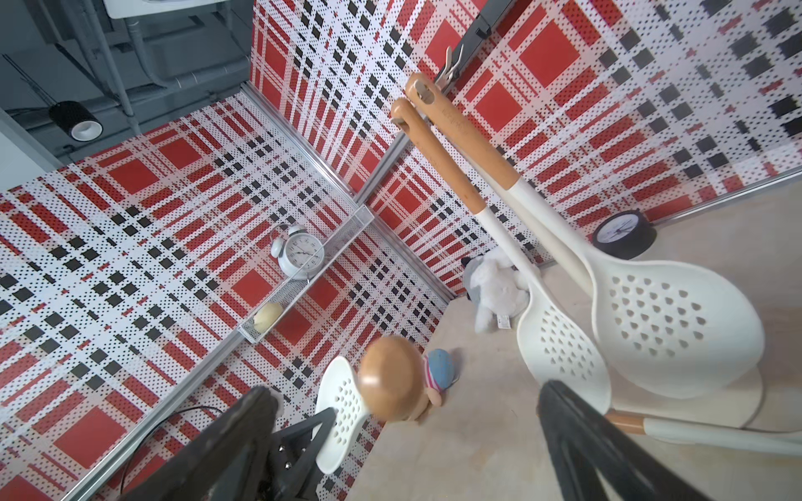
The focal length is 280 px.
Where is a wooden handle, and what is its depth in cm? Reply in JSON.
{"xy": [413, 126], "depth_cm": 25.6}
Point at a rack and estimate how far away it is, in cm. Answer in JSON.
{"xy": [293, 287], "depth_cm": 72.6}
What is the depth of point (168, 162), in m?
0.737
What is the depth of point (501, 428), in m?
0.453
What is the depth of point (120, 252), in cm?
63.1
